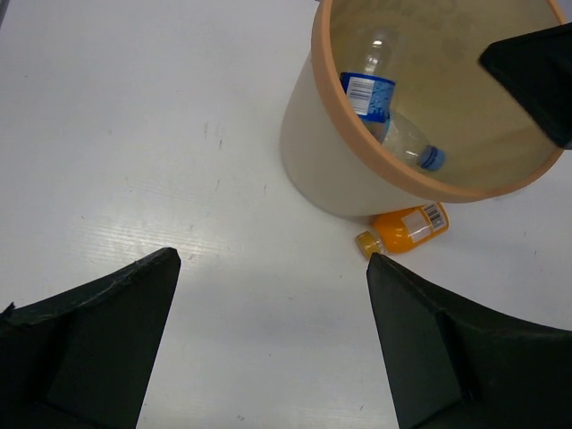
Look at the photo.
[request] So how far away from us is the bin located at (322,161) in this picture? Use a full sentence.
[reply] The range from the camera to the bin located at (322,161) is 34.0cm.
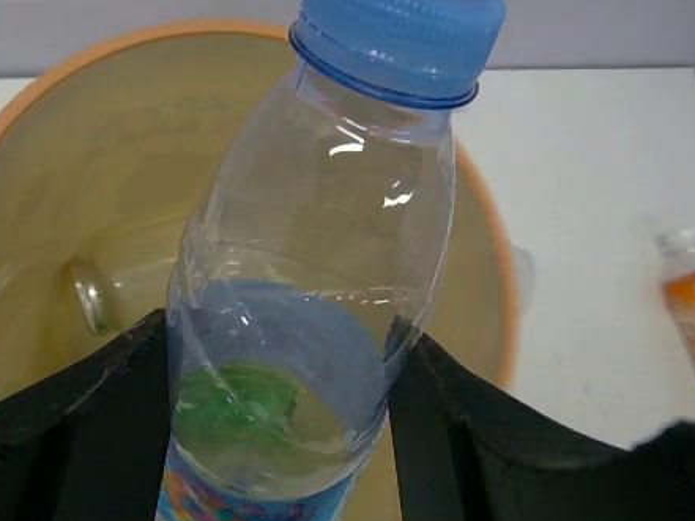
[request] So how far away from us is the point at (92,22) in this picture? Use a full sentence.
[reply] The range from the camera to the point at (92,22) is 42.5cm.
